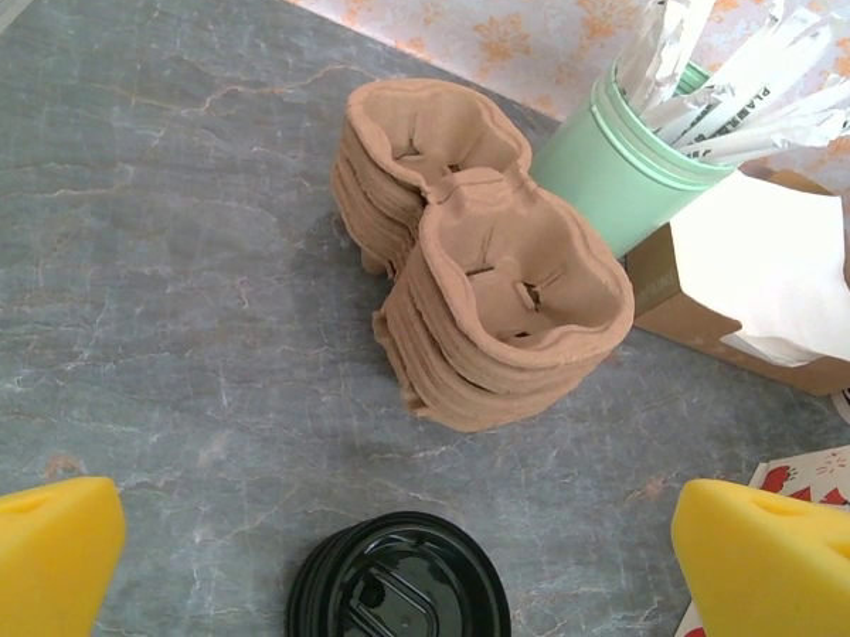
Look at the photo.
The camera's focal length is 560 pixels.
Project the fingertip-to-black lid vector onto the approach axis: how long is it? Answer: 11.3 cm
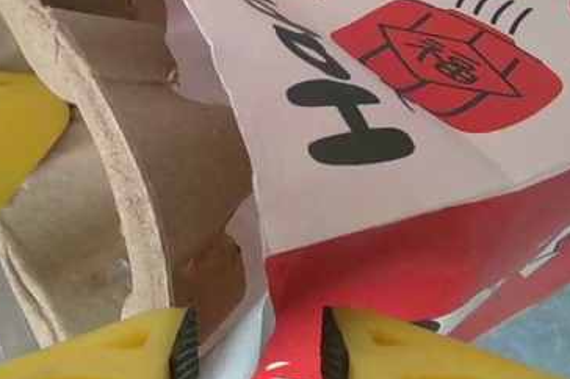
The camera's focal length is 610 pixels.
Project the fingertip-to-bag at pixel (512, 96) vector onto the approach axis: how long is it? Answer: 4.9 cm
